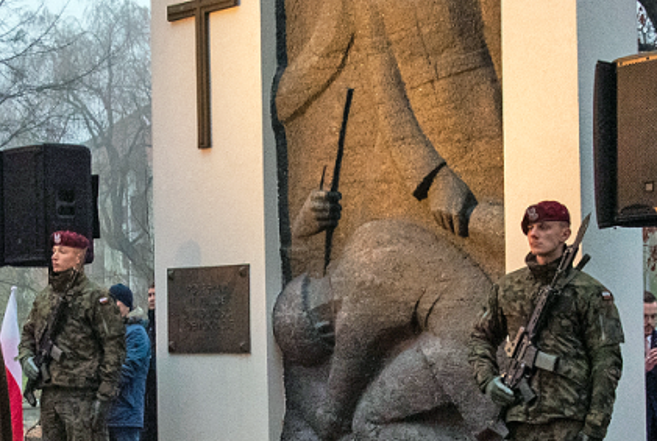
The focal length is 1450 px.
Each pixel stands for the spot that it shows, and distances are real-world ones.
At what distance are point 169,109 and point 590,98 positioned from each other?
3.46 meters

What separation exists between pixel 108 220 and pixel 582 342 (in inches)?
1262

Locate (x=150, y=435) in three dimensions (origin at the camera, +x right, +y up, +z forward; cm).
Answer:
(-143, -173, 1164)

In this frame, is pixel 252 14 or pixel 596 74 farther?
pixel 252 14

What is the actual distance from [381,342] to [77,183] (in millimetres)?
2662

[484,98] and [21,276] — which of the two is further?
[21,276]

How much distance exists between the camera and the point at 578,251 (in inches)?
271

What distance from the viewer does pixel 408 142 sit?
8.36 m

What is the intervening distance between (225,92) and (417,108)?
170 centimetres

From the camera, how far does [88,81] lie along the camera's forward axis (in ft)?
121

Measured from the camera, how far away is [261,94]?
30.6 ft

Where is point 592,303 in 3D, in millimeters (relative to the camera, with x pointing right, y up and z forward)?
(1176, -369, 6480)

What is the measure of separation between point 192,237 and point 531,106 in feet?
9.74

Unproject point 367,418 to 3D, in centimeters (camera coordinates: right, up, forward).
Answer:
(23, -116, 844)

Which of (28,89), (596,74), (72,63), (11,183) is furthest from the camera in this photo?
(72,63)

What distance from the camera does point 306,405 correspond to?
902 cm

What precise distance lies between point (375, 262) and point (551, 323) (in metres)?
2.03

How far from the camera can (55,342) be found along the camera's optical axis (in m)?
8.66

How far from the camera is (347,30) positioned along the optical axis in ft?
28.9

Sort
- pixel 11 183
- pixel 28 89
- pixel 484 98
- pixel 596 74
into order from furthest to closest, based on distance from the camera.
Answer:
1. pixel 28 89
2. pixel 11 183
3. pixel 484 98
4. pixel 596 74

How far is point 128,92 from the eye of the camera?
37.8 metres

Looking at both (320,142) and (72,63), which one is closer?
(320,142)

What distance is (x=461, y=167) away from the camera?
8.14m
